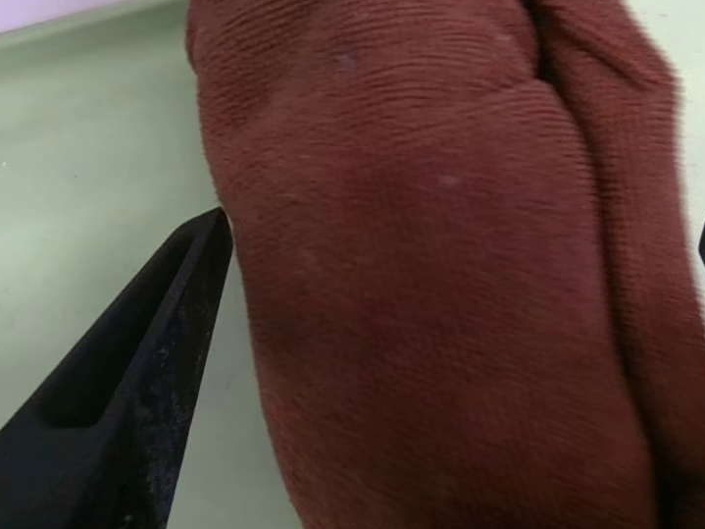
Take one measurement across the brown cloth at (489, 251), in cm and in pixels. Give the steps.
Physical size ≈ 7.2 cm
Endpoints: (245, 287), (684, 224)
Size in pixels = √((684 − 245)² + (287 − 224)²) = 443 px
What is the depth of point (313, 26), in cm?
9.4
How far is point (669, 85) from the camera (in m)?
0.10
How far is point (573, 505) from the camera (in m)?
0.09
